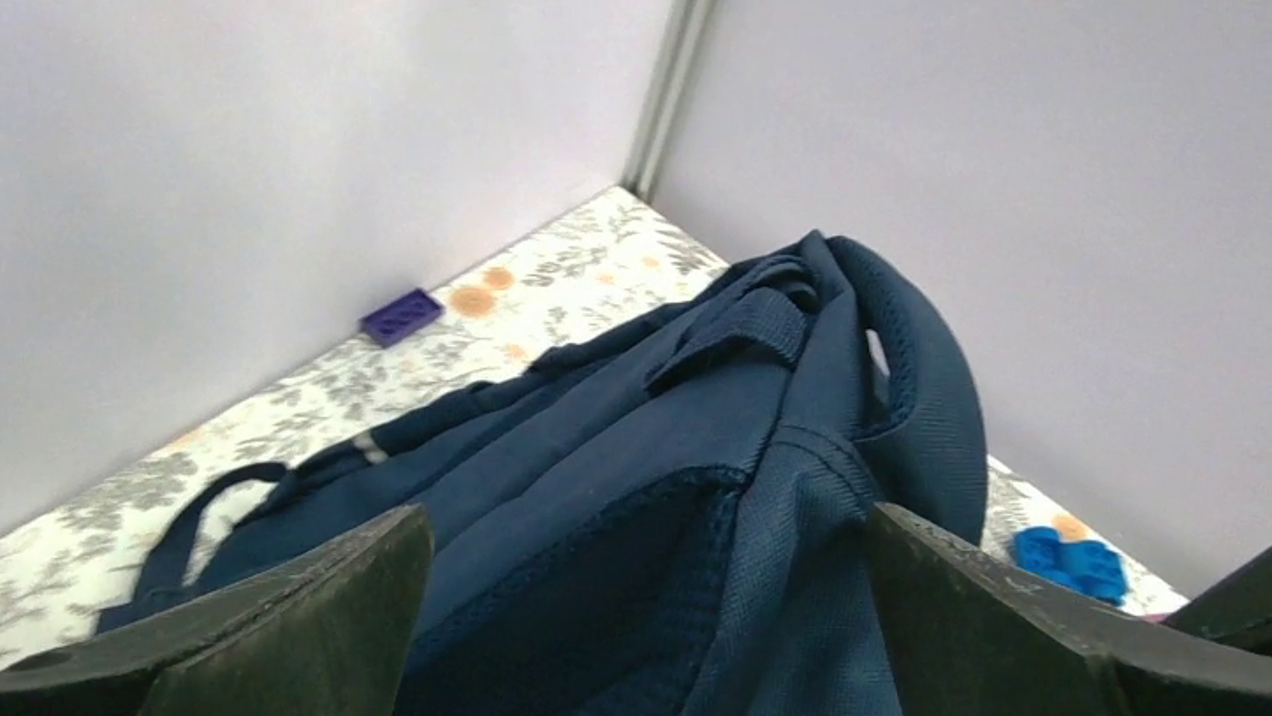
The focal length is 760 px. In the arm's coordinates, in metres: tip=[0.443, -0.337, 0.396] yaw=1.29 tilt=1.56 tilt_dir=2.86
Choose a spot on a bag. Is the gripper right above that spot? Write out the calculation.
Bag: at (648, 690)
Where the gripper would land: (624, 550)
Gap right in the picture ≈ 0.008 m
Gap up in the picture ≈ -0.025 m
Picture right, in the arm's axes = (cos(yaw), sin(yaw)) = (cos(1.29), sin(1.29)) = (0.277, 0.961)
Picture up, in the arm's axes = (-sin(yaw), cos(yaw)) = (-0.961, 0.277)
Move = gap right * picture right + gap up * picture up = 0.008 * (0.277, 0.961) + (-0.025) * (-0.961, 0.277) = (0.026, 0.001) m
Goal = tip + move = (0.443, -0.337) + (0.026, 0.001) = (0.469, -0.336) m
Length of the move = sqrt(0.026^2 + 0.001^2) = 0.026 m
Lined up (within 0.02 m)? 0.026 >= 0.02, so no
